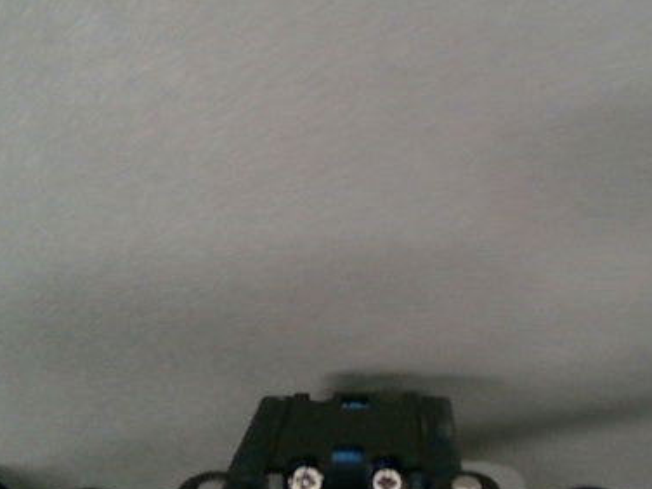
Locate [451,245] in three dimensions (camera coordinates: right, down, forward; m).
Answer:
(0.031, 0.000, 0.164)

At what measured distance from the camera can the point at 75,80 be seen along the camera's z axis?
0.565 feet

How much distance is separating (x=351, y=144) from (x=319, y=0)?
35 millimetres

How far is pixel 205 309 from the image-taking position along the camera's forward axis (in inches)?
7.04

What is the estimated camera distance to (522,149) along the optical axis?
15.6cm

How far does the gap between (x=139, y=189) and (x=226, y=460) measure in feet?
0.250

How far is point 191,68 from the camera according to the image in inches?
6.54

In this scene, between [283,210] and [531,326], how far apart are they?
6.8cm

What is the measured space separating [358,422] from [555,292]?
0.193ft

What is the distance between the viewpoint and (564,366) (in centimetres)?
16.5

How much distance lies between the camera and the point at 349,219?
0.548ft

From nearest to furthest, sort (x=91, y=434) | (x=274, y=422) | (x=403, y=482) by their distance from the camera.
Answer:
(x=403, y=482) → (x=274, y=422) → (x=91, y=434)

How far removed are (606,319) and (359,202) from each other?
0.067 metres

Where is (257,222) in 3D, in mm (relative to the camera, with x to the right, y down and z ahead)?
(-17, -6, 171)

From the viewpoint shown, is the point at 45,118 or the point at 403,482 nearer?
the point at 403,482

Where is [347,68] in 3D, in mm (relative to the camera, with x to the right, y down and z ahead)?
(5, -42, 159)

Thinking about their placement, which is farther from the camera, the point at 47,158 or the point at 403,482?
the point at 47,158

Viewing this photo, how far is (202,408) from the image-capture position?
0.607 feet

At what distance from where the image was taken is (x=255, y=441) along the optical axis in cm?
14.2

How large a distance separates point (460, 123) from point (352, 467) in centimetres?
8.1

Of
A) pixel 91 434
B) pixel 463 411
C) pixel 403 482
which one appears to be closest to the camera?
pixel 403 482

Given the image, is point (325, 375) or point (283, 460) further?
point (325, 375)

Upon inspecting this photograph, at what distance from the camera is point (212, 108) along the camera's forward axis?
0.167 meters
